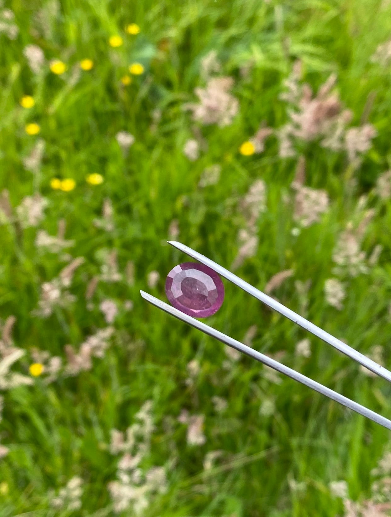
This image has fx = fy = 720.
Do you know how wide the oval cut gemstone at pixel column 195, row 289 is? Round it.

about 1 centimetre

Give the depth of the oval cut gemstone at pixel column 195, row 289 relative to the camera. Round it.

about 13 centimetres

